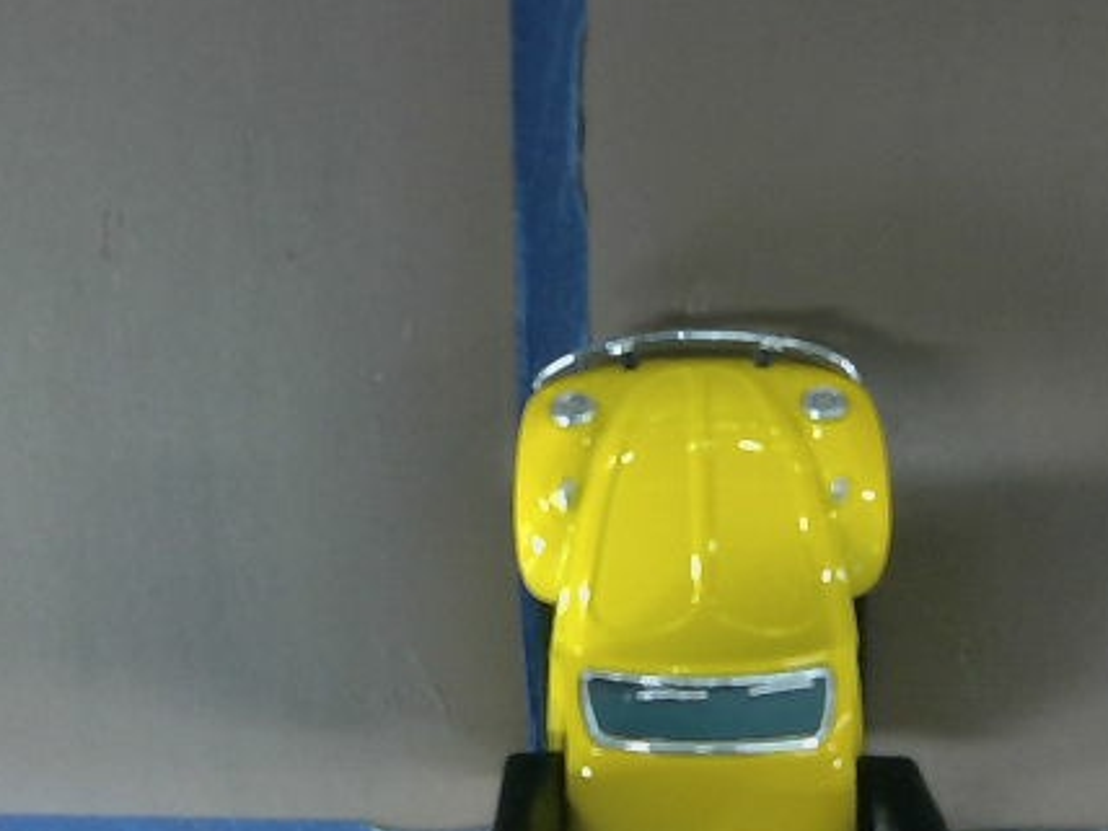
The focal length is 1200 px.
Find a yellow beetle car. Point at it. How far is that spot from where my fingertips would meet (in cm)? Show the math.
Where the fingertips would meet: at (708, 828), depth ≈ 16.0 cm
Yellow beetle car: at (702, 482), depth ≈ 13.9 cm
Ahead = object depth − fingertip depth = 13.9 − 16.0 = -2.1 cm
Right of the fingertips ≈ -0.2 cm
Down from the fingertips ≈ -4.8 cm
Distance = √(ahead² + right² + down²) = √((-2.1)² + (-0.2)² + (-4.8)²) = 5.2 cm
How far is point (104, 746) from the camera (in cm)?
18.2
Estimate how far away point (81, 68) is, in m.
0.164
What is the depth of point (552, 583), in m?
0.145
